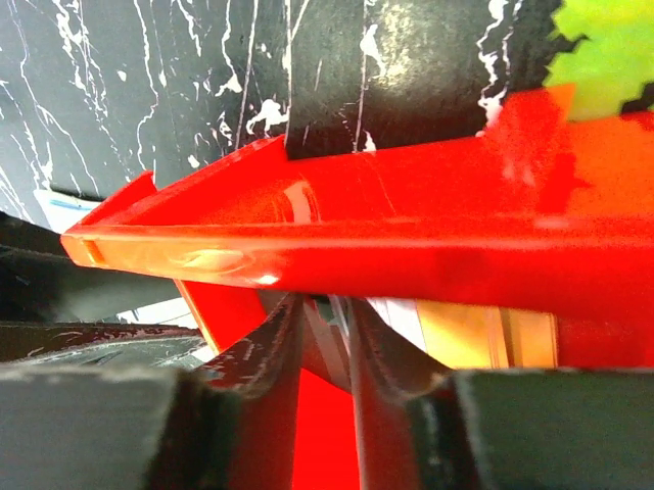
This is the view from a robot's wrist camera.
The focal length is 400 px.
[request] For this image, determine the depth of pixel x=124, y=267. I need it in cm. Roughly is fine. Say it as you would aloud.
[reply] Ten centimetres.
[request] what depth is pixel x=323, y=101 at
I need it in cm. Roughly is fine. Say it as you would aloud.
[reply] Thirteen centimetres.
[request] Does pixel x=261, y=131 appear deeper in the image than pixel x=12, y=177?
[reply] No.
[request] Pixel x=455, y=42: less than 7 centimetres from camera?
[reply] No.
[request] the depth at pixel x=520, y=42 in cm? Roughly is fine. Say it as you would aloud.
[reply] Ten centimetres.
